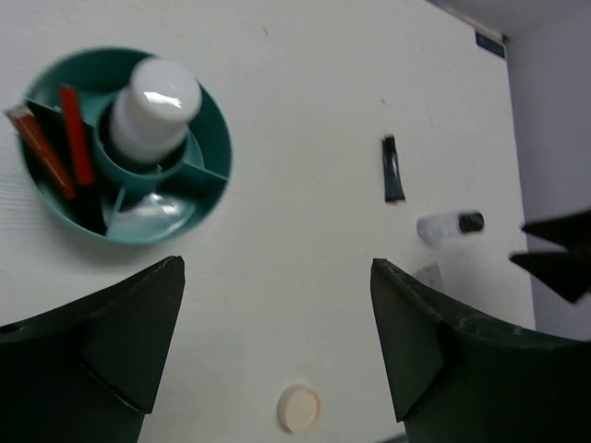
Query: I'd like the distance from the camera to the spot at pixel (70, 35). Report lengths in cm. Return JSON.
Result: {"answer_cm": 33.5}
Query: In this image, which is closer: the spot at pixel (232, 15) or the spot at pixel (30, 220)? Return JSON.
Result: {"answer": "spot at pixel (30, 220)"}
Query: Is the distance from the camera to the spot at pixel (528, 189) greater than the distance to the spot at pixel (109, 274)? Return JSON.
Result: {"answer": true}
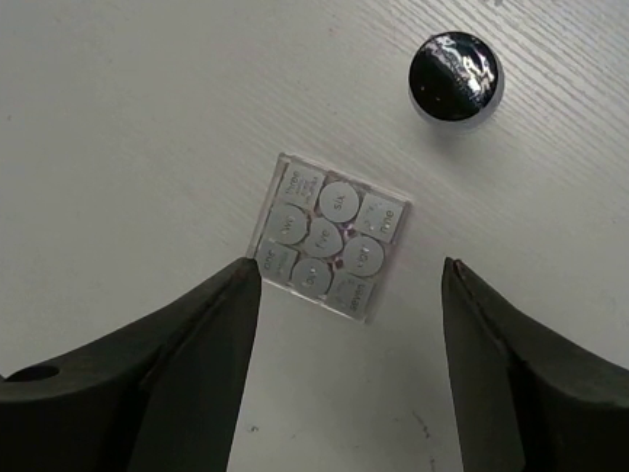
Query: I'd like the distance from the camera to the spot at pixel (449, 140). Report lengths in cm. Return JSON.
Result: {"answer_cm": 27.0}
Query: In this image, which is closer: the spot at pixel (424, 244) or the spot at pixel (218, 400)? Return JSON.
Result: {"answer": "spot at pixel (218, 400)"}
Query: Is the distance from the camera to the spot at pixel (127, 122) greater than the distance to the spot at pixel (488, 63)? Return JSON.
Result: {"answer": true}
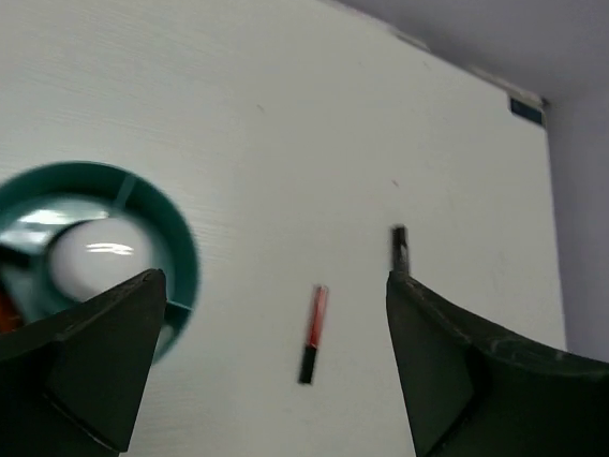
Query: I'd like the distance from the camera to the spot at pixel (235, 374). Report lengths in cm. Return JSON.
Result: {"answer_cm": 40.1}
Query: In this image, which is closer: the spot at pixel (595, 127) or the spot at pixel (411, 371)? Return JSON.
Result: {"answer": "spot at pixel (411, 371)"}
Query: Is the distance from the camera to the spot at pixel (61, 391) greater than the distance to the spot at pixel (270, 165)? Return JSON.
Result: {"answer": false}
